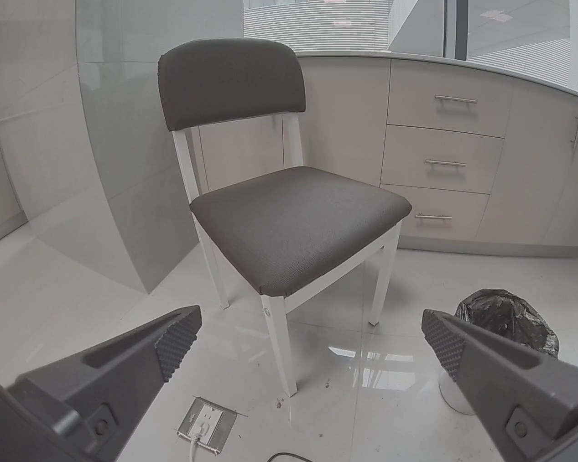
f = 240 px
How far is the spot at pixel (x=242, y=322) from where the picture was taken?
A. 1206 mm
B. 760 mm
B
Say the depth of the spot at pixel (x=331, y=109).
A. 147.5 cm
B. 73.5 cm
B
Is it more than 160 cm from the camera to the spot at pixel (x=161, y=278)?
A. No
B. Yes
A
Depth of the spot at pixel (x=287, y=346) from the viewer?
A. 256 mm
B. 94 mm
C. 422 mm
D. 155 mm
C
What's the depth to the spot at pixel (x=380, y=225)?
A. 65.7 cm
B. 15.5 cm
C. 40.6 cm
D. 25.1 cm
C
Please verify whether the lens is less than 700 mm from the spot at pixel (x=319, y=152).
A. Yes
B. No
B
